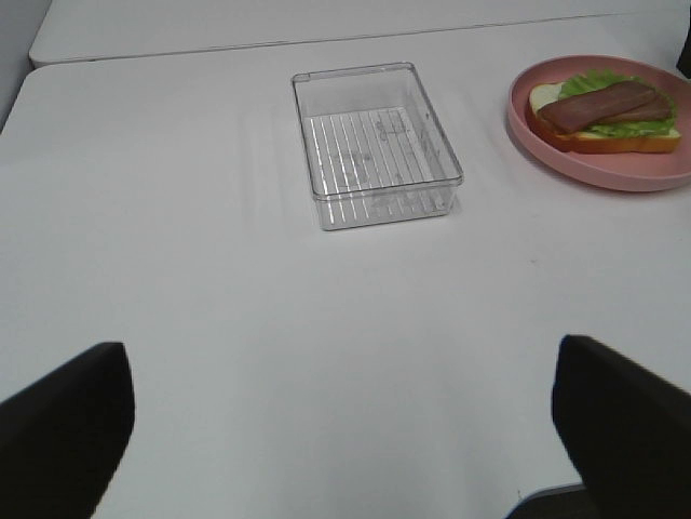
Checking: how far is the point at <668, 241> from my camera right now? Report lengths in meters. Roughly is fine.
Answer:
It's about 0.47 m away.
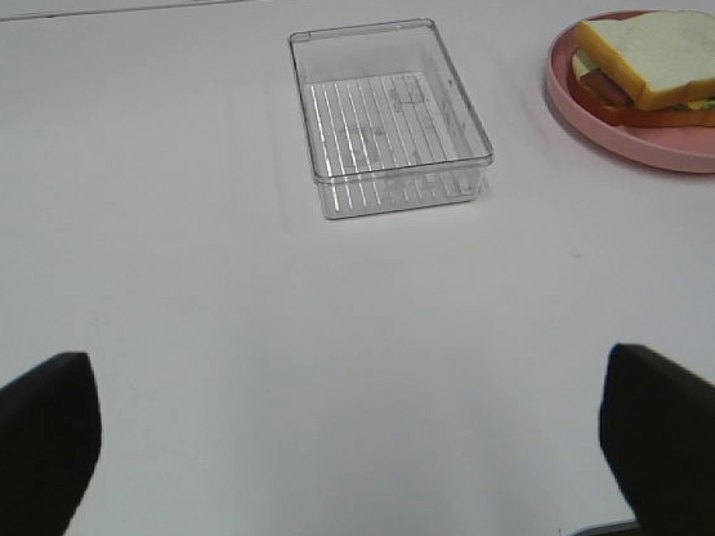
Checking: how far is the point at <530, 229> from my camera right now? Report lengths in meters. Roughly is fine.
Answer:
It's about 0.48 m away.
